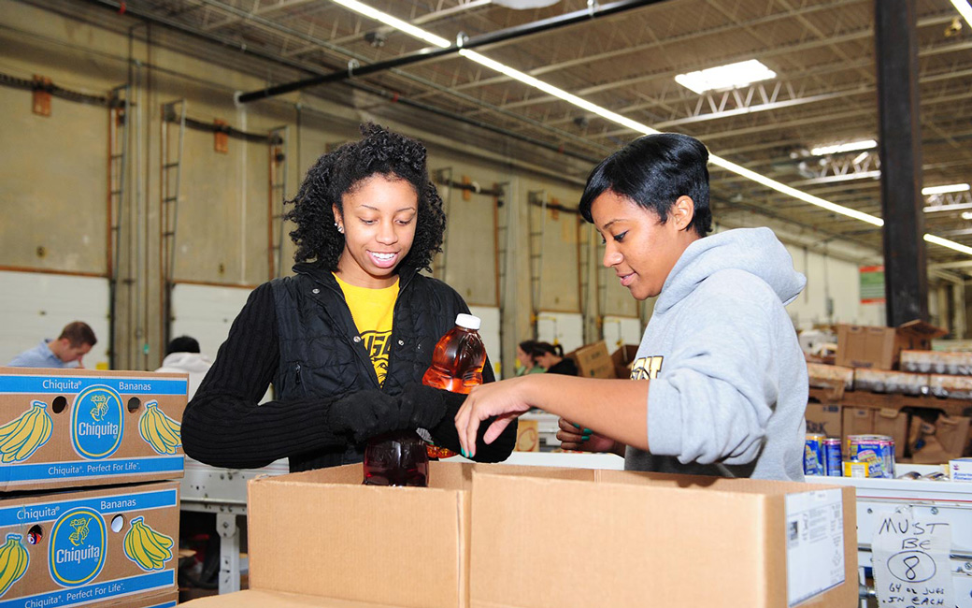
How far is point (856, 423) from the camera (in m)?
4.91
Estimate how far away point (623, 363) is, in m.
8.36
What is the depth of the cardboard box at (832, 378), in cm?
497.7
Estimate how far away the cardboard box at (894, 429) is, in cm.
482.8
